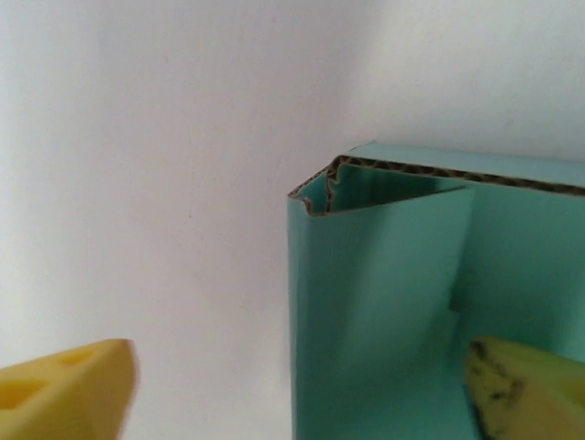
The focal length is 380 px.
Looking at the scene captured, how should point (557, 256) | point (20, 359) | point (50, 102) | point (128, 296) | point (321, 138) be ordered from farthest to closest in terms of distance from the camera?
point (20, 359) → point (128, 296) → point (50, 102) → point (321, 138) → point (557, 256)

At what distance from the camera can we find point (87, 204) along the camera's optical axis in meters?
0.174

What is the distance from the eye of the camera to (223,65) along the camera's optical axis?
0.114m

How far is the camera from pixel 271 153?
0.382 feet

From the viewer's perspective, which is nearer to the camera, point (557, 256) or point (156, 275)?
point (557, 256)

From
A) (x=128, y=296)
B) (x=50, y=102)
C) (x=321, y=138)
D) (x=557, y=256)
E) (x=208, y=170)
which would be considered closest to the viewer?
(x=557, y=256)

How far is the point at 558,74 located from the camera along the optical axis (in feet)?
0.251

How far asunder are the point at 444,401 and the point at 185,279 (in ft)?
0.348

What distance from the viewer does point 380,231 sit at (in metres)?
0.070

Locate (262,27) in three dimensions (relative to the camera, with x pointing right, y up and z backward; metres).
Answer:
(-0.008, 0.053, -0.104)

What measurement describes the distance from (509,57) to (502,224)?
3.6 cm

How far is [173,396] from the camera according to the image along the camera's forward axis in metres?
0.195

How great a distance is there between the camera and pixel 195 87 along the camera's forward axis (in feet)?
0.401

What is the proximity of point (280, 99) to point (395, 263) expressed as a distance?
60mm

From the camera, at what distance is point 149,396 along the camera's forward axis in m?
0.208

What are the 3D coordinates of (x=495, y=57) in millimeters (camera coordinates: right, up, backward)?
(44, 35, -81)

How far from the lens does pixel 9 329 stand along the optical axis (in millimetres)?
276

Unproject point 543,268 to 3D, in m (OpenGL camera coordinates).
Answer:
(0.051, -0.010, -0.076)

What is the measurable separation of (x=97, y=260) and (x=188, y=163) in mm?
88

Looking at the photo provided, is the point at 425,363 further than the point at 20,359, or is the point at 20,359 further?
the point at 20,359

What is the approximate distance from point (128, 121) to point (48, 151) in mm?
61

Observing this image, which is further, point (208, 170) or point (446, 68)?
point (208, 170)
